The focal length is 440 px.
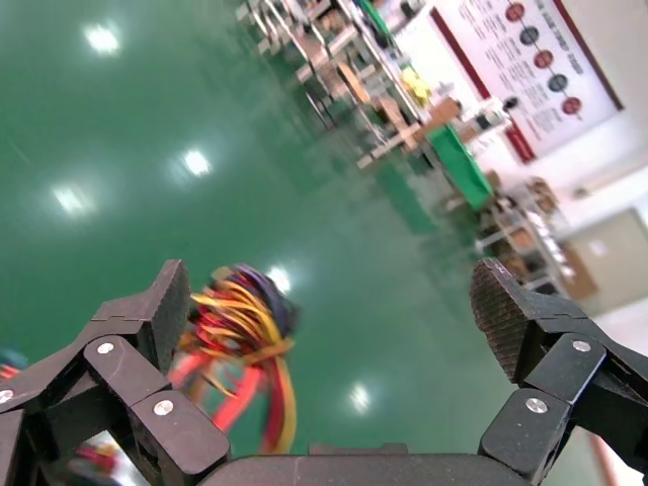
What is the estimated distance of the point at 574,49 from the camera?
5.139 meters

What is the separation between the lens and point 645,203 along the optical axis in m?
5.332

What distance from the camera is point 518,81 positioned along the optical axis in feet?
17.545

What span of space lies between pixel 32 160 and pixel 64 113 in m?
0.270

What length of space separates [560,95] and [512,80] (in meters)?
0.563

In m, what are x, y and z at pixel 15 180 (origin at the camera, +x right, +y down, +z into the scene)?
(-0.882, -0.178, 1.207)

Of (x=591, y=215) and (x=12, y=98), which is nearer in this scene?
(x=12, y=98)

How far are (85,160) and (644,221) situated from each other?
19.757 feet

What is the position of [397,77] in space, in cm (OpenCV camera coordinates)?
(52.5, -119.3, 322.6)

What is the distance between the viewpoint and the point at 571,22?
5067 millimetres

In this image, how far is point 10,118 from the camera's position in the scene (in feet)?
4.249

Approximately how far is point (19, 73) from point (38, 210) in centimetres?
55.0

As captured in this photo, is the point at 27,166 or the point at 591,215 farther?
the point at 591,215

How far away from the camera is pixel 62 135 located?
55.96 inches

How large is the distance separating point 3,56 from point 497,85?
206.17 inches

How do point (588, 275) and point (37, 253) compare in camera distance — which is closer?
point (37, 253)

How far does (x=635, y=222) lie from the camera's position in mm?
5376

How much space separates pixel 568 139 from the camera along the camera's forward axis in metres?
5.406

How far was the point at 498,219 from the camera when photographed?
5.093 metres

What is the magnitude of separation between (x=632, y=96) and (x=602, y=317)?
8.794 feet

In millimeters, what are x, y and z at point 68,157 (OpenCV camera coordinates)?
(-838, -281, 1396)
